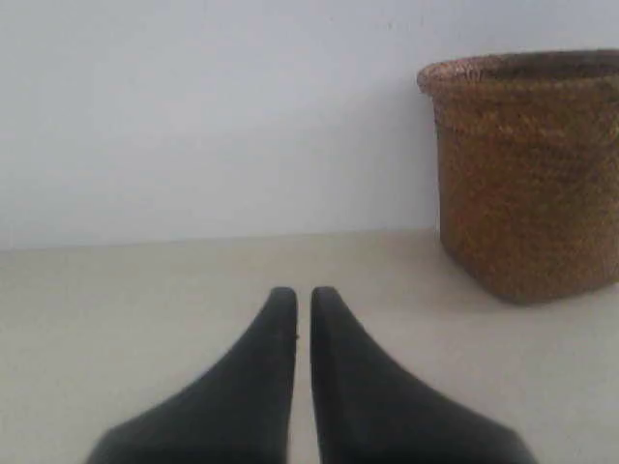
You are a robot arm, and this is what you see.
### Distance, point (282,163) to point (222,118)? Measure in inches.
~4.0 in

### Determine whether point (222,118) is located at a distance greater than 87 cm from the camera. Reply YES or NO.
NO

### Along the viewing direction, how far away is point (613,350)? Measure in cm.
Point (613,350) sits about 43.4 cm away.

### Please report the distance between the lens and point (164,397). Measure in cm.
Maybe 41.7 cm.

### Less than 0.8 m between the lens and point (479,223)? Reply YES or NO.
YES

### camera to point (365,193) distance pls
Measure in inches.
About 26.9 in from the camera.

